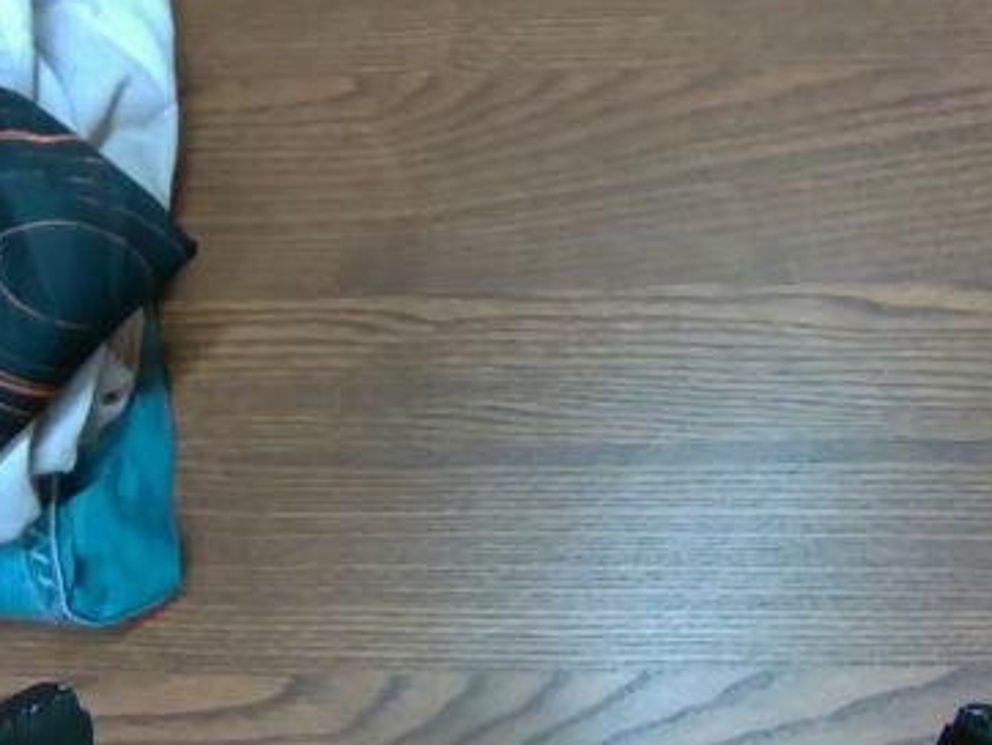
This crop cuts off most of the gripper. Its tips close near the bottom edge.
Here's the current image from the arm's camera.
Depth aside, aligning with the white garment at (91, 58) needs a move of 177 mm to the left and 46 mm up.
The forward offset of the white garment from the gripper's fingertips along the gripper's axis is 324 mm.
